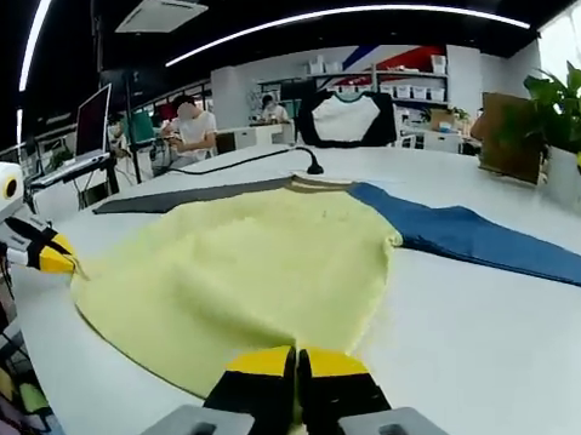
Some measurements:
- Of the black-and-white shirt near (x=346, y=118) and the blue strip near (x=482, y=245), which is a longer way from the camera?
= black-and-white shirt
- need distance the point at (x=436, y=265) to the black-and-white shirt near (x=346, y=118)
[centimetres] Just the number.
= 105
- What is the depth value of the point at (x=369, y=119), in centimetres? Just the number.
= 107
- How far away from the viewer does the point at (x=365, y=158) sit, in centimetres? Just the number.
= 75
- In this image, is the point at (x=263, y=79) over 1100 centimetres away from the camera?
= no
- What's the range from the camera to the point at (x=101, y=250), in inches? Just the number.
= 12
